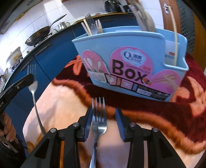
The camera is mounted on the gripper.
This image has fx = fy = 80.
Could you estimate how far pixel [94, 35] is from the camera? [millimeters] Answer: Somewhere near 84mm.
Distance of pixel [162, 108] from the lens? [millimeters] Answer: I'd say 105mm.
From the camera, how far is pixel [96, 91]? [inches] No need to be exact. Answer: It's roughly 7in from the lens.
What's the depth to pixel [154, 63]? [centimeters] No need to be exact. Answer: Estimated at 7cm.
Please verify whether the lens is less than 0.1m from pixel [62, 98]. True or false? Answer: false
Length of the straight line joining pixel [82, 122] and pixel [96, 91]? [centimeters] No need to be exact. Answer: It's about 9cm.
